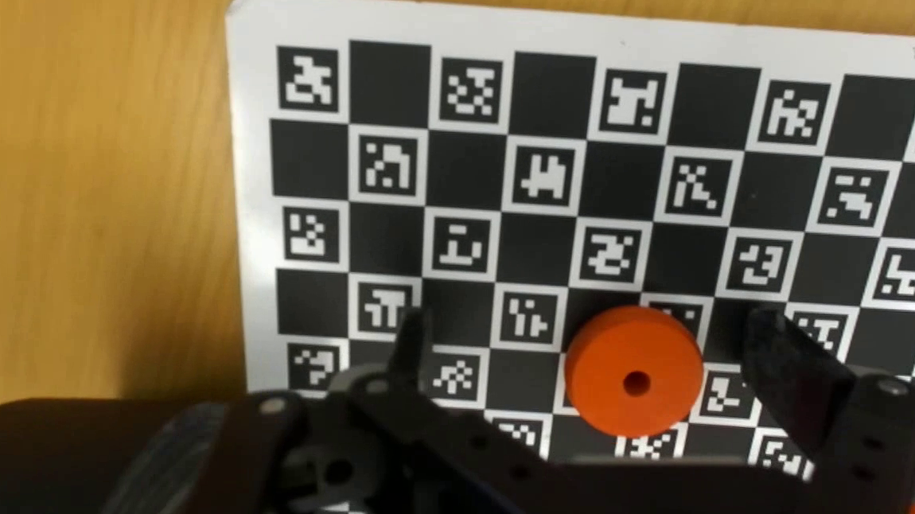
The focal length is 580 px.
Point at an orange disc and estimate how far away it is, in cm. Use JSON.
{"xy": [635, 367], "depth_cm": 15.5}
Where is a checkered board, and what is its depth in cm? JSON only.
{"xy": [519, 168], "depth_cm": 14.9}
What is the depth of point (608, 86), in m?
0.142
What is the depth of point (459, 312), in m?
0.161
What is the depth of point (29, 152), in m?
0.155
